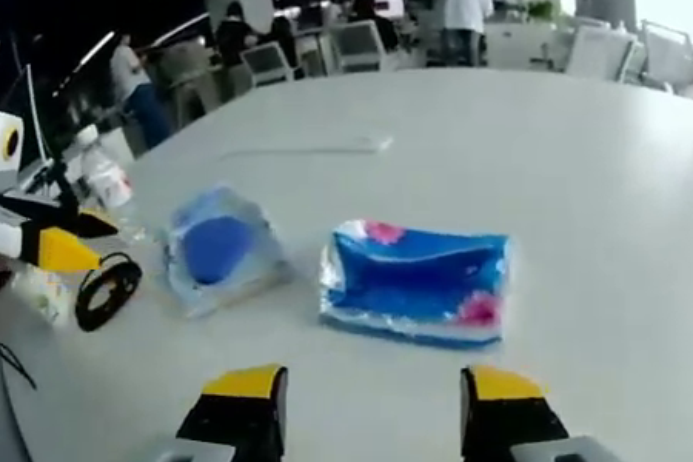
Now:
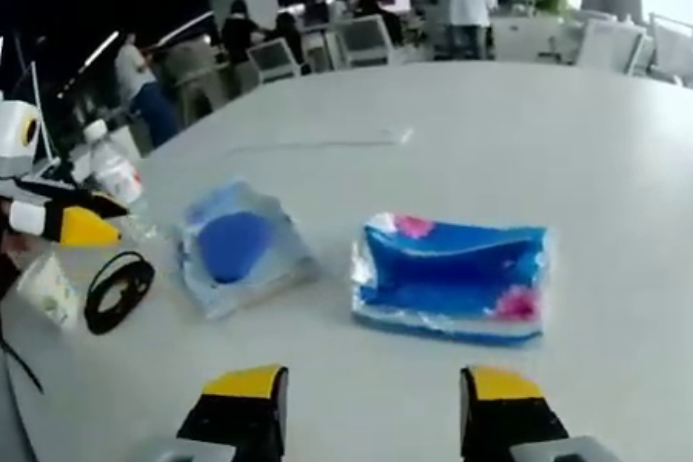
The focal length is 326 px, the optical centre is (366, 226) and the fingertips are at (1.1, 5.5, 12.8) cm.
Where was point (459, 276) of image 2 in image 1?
[424, 281]
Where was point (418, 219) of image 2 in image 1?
[389, 226]
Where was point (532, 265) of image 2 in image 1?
[493, 272]
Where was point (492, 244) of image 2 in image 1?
[453, 251]
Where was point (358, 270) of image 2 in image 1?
[326, 274]
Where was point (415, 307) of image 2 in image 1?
[379, 310]
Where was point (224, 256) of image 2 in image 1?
[206, 259]
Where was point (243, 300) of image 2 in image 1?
[223, 300]
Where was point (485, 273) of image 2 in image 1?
[449, 279]
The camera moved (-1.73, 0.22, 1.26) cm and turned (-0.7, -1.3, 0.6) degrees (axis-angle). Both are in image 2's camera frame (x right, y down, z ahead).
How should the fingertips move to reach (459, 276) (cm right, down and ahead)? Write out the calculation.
Same point in image 1: (424, 281)
Lens distortion: too large to triangulate
Depth ~ 22.0 cm
Right of the camera ~ 6.5 cm
Down from the camera ~ 3.5 cm
From the fingertips = (right, down, depth) - fingertips = (6.5, 3.5, 22.0) - (1.1, 5.5, 12.8) = (5.4, -2.0, 9.2) cm
Would closing now pinch that exact spot? no
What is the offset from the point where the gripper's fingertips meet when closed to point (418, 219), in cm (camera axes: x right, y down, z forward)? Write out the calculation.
Same point in image 1: (389, 226)
Lens distortion: small
With the camera's turn undone = (389, 226) rotated by (0.7, 1.3, -0.6) degrees = (396, 222)
Disparity in x = 396 - 418 = -22 px
Pixels from centre = 396 - 366 = 30 px
Depth = (focal length * move right - pixels from centre * move ahead) / disparity = (326 * (-1.73) - 30 * 1.26) / (-22) = (-563.98 - 37.8) / (-22) = -601.78 / (-22) = 27.4 cm
Right of the camera = (x - centre x) * depth / focal length = (418 - 366) * 27.4 / 326 = 4.4 cm
Down from the camera = (y - centre y) * depth / focal length = (219 - 226) * 27.4 / 326 = -0.6 cm
From the fingertips = (right, down, depth) - fingertips = (4.4, -0.6, 27.4) - (1.1, 5.5, 12.8) = (3.3, -6.1, 14.6) cm
Would closing now pinch that exact spot? no
